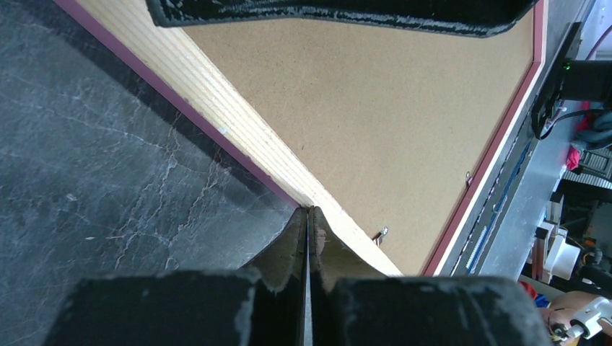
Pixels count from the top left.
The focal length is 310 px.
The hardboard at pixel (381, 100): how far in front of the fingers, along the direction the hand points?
65 millimeters
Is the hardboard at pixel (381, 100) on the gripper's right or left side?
Right
